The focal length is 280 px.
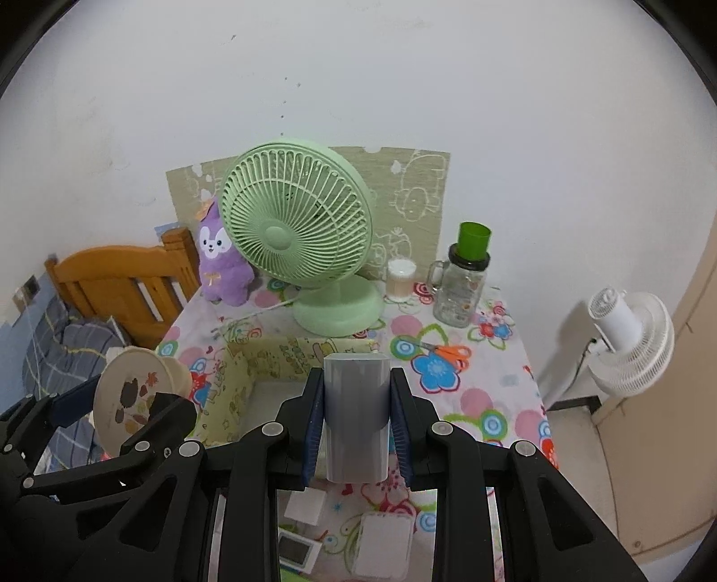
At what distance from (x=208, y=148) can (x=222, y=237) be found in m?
0.197

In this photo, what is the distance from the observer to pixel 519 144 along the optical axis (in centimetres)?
39.2

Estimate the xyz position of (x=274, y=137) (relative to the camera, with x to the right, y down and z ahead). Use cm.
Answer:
(-15.4, -31.7, 43.0)

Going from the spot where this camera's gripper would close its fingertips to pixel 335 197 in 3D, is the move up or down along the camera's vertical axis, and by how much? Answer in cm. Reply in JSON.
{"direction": "up", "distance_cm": 15.6}

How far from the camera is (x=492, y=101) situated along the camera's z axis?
0.347 meters

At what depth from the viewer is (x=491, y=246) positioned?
0.545 meters

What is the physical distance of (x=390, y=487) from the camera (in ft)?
0.950

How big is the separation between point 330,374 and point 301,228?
0.772ft

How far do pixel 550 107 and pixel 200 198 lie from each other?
2.479ft

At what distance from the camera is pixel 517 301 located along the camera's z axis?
63.1cm

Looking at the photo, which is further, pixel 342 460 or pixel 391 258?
pixel 391 258

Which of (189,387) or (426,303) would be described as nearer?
(189,387)

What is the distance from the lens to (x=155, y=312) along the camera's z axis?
0.763 m

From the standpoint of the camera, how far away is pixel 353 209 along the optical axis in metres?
0.300

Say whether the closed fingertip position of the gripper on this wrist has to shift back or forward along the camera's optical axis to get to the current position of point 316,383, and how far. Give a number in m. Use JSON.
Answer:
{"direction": "back", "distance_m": 0.020}

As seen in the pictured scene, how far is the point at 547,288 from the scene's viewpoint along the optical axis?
594 mm

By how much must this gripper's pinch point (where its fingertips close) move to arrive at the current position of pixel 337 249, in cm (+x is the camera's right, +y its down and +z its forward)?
(-2.4, -10.5, 19.6)

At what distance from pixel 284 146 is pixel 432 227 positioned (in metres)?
0.361

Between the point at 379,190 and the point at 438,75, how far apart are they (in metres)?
0.255

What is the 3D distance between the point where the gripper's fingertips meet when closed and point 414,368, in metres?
0.322

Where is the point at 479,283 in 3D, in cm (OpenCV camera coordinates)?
(20.4, -3.9, 42.7)

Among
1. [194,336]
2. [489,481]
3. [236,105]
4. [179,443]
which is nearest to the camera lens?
[489,481]

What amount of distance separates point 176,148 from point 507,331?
791 millimetres

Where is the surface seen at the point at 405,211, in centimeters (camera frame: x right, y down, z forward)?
(9.6, -18.8, 51.6)

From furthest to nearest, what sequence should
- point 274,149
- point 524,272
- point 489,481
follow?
point 524,272 > point 274,149 > point 489,481

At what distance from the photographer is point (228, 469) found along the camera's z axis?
62 millimetres

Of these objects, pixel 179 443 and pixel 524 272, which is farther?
pixel 524 272
